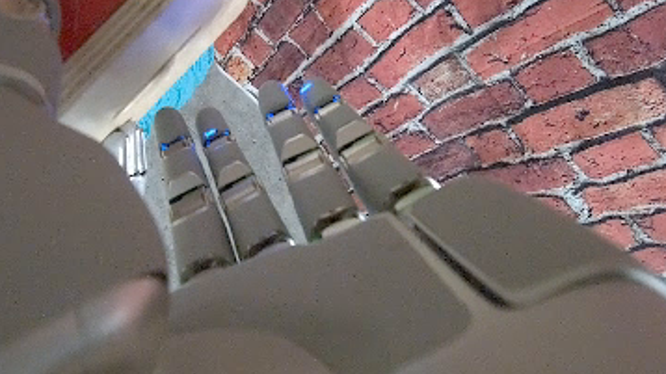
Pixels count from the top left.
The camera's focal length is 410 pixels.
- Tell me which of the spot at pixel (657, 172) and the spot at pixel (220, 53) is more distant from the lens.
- the spot at pixel (220, 53)
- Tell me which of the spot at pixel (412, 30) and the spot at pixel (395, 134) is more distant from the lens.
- the spot at pixel (395, 134)
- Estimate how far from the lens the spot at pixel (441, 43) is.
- approximately 27 in
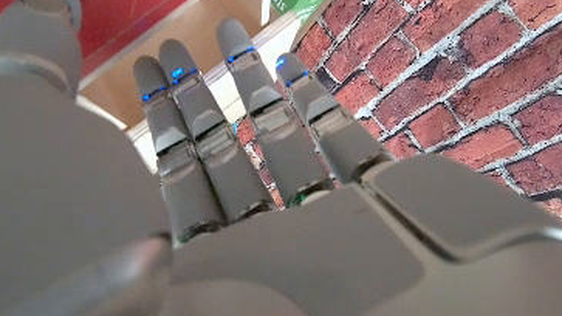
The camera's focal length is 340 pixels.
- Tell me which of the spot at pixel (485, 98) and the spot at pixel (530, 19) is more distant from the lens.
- the spot at pixel (485, 98)
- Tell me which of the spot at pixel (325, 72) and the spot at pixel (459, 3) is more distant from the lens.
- the spot at pixel (325, 72)
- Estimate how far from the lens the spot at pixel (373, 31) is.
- approximately 27 in
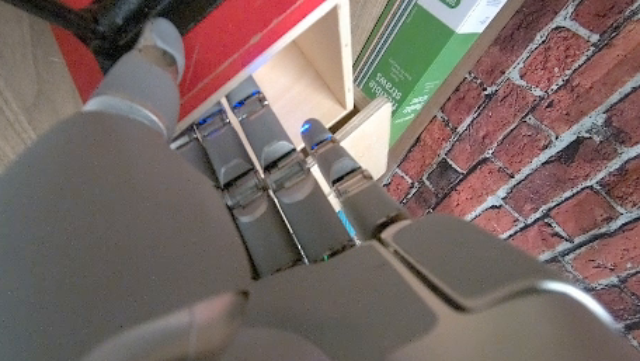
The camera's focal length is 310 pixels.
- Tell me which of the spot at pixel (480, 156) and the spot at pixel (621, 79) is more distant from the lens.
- the spot at pixel (480, 156)
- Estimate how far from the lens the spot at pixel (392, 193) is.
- approximately 37 in
